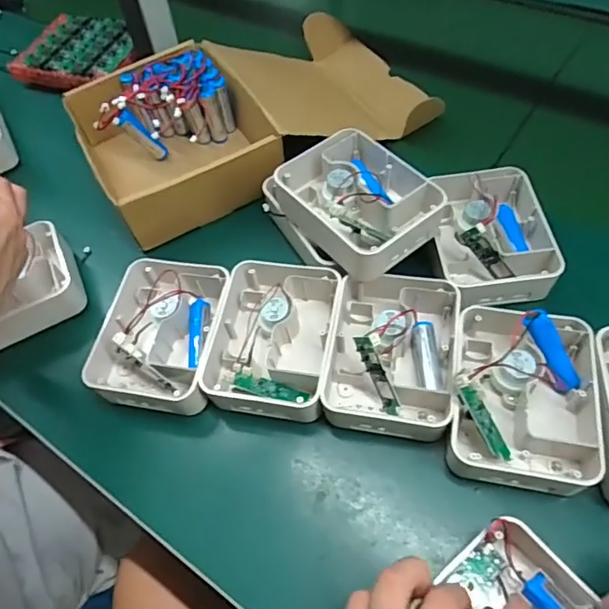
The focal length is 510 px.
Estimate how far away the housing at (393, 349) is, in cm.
41.9
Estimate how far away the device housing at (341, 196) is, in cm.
45.5
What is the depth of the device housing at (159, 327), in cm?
45.8
